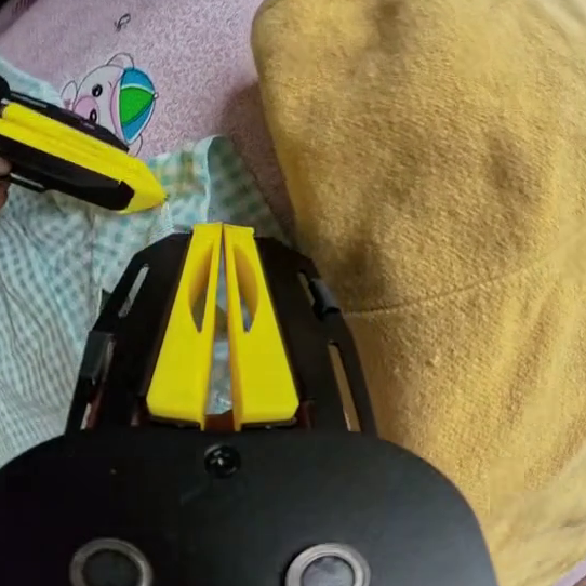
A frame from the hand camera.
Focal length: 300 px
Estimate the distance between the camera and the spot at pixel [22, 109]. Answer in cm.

11.5

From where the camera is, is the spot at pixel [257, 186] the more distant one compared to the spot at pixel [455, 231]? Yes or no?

yes

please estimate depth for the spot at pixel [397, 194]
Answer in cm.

14.1

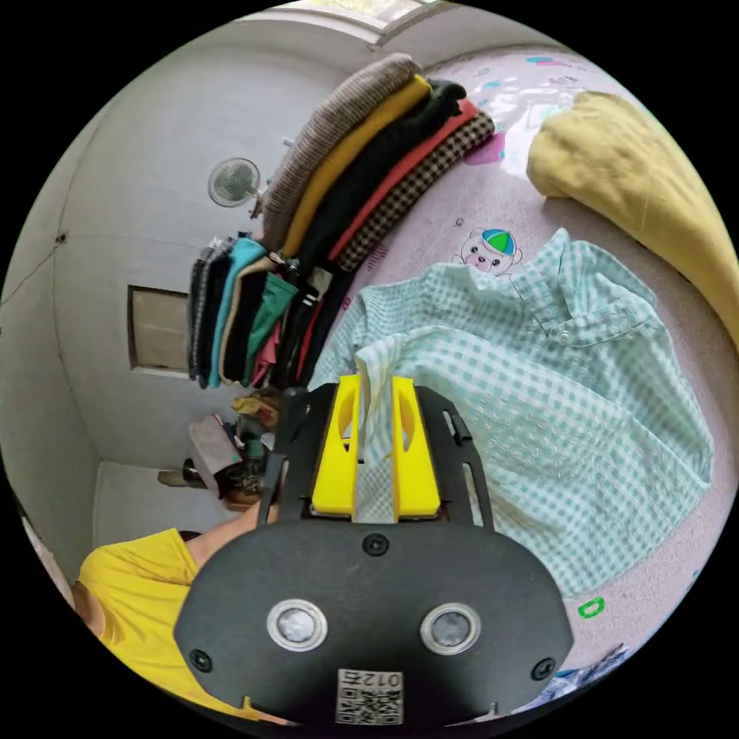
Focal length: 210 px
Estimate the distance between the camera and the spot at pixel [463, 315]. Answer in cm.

35.2

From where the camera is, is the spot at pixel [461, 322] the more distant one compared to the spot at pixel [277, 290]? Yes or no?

no

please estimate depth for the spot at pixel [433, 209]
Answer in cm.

43.9

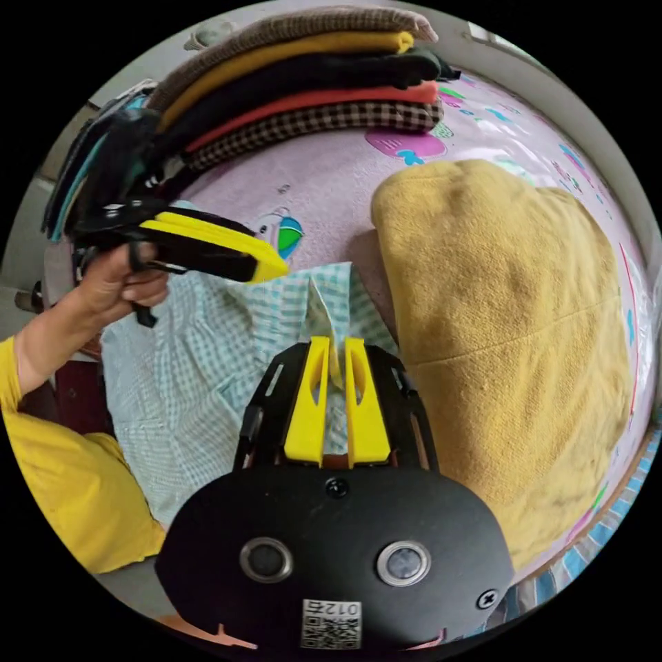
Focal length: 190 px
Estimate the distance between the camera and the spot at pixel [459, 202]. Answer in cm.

13.8

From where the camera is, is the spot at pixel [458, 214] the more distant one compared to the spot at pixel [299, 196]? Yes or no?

no

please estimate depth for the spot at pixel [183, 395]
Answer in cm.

28.2

